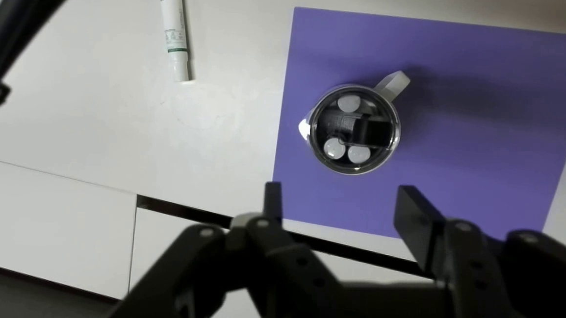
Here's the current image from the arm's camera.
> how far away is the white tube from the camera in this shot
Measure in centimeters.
That's 41.8 cm.
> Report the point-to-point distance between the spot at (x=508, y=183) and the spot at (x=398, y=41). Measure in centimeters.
It's about 21.0 cm.
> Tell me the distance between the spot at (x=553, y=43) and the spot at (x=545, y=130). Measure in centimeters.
9.3 cm or so.
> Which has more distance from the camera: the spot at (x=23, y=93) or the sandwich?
This photo doesn't show any sandwich.
